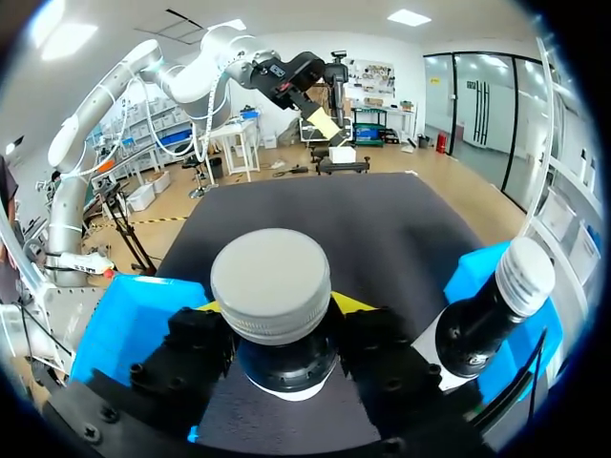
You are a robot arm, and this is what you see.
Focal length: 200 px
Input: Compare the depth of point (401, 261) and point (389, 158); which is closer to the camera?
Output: point (401, 261)
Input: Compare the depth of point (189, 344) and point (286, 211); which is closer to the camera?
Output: point (189, 344)
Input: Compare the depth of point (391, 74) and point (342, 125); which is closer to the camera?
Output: point (342, 125)
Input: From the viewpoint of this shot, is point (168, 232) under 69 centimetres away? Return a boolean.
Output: false
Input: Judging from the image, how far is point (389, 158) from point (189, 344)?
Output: 337 centimetres
